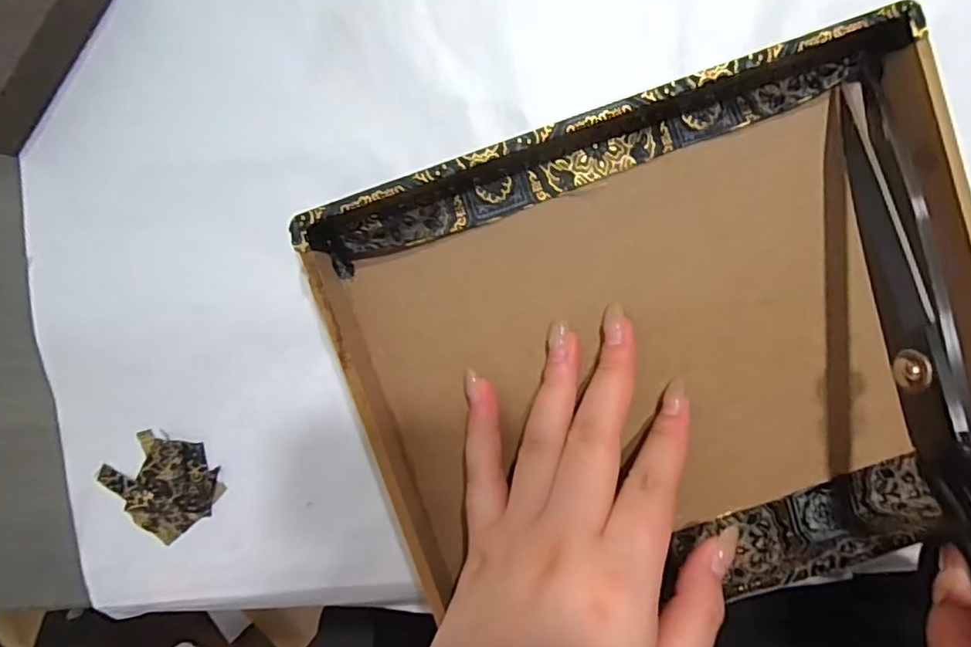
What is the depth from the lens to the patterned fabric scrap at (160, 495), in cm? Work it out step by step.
Opposite edges: (137, 434), (211, 516)
Actual size parallel to the image plane ~ 5.1 cm
Apparent size = sqrt((211 - 137)**2 + (516 - 434)**2) = 110 px
Focal length ~ 580 px
Distance from the camera = focal length * actual size / apparent size = 580 * 5.1 / 110 = 26.9 cm
